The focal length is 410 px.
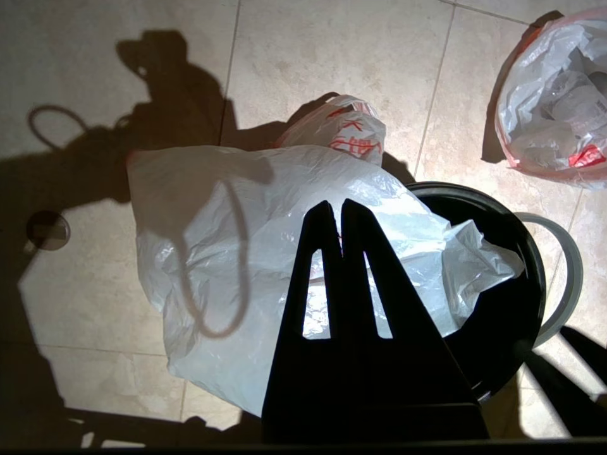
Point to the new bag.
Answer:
[212,265]

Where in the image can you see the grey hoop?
(574, 284)

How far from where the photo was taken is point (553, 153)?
20.44 inches

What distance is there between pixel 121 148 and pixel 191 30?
0.19m

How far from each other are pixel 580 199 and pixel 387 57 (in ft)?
1.30

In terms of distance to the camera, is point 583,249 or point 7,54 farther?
point 583,249

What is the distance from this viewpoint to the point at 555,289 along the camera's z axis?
717mm

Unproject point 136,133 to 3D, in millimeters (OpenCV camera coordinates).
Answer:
(-232, -131, 573)

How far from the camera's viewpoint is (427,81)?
0.61 metres

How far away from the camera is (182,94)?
1.873 ft

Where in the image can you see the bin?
(505, 325)

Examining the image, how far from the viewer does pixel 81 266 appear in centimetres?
59.9

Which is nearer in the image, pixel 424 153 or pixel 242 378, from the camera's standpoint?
pixel 242 378

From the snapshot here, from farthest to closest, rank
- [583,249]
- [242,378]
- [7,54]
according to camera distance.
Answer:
[583,249]
[7,54]
[242,378]

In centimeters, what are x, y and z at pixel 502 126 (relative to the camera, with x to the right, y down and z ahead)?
(27.4, -13.9, 57.3)

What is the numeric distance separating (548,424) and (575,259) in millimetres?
322

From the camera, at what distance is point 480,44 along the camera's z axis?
611 millimetres

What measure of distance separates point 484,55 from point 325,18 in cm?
24.1

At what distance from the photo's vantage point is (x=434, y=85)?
24.15 inches

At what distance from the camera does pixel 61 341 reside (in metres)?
0.62
